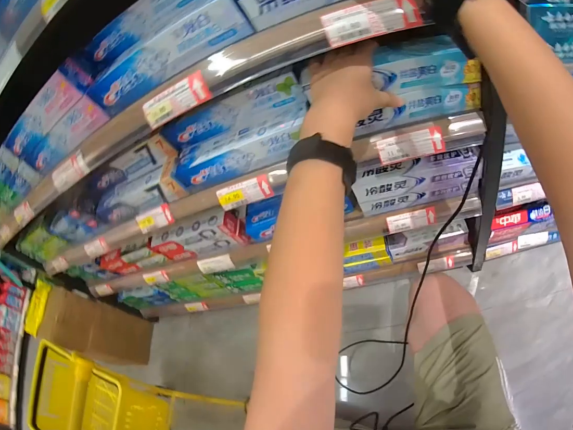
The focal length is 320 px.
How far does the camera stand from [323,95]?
312 millimetres

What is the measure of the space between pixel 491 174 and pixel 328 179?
1.194ft

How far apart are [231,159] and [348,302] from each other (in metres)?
0.616

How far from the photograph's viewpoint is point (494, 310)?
2.157ft

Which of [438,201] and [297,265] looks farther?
[438,201]

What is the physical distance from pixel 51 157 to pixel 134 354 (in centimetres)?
96.9

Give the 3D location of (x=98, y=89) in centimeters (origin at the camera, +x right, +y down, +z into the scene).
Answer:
(-24.2, -16.6, 33.7)

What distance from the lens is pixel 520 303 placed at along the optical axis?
0.637 metres

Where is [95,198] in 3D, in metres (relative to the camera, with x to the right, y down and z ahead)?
(-0.401, -0.043, 0.586)

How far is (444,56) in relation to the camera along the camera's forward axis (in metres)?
0.312

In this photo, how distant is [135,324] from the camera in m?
1.054

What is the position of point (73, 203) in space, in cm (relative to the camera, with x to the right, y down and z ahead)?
(-44.7, -3.4, 56.7)

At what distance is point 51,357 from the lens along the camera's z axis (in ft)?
2.171

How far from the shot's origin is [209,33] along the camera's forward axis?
29.6cm

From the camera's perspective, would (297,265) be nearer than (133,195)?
Yes

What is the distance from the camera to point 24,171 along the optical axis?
44.2cm

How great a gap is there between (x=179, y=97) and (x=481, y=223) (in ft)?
1.939

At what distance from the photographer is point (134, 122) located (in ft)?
1.254

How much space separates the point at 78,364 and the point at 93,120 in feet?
1.170

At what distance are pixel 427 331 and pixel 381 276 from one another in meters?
0.267
